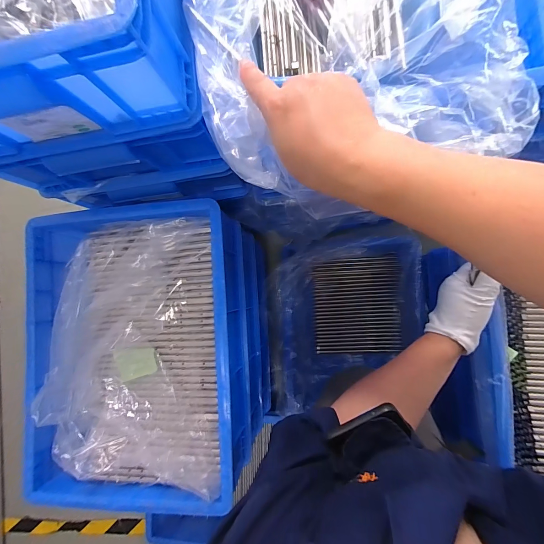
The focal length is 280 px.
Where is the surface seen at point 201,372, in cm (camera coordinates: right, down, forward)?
(-9.8, 13.9, 39.2)

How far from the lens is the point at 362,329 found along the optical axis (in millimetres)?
732

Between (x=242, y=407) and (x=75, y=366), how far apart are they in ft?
0.83

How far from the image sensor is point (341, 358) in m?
0.73

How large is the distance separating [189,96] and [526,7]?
307mm

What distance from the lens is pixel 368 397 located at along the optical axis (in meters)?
0.36

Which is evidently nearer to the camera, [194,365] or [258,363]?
[194,365]

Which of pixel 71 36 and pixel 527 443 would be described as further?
pixel 527 443

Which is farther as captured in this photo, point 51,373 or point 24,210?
point 24,210

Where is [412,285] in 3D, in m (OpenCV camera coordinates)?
(0.312, 0.029, 0.625)

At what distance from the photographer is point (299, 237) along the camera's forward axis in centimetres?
57.5

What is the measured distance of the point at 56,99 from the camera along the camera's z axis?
23.9cm

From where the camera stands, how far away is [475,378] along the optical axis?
432 mm

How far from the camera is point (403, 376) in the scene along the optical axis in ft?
1.16

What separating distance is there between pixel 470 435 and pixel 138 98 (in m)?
0.63

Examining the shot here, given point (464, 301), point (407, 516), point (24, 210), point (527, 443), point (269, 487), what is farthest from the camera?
point (24, 210)

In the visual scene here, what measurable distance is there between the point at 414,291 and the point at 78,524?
1151mm

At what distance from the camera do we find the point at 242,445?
0.43 metres

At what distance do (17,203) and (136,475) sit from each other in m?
1.10

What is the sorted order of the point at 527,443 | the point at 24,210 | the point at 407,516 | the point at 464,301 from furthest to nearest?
the point at 24,210, the point at 527,443, the point at 464,301, the point at 407,516

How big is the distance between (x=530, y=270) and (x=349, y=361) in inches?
23.83

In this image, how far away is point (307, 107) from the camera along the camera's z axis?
0.20 meters

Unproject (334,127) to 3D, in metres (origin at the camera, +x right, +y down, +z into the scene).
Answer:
(0.043, -0.098, 0.192)
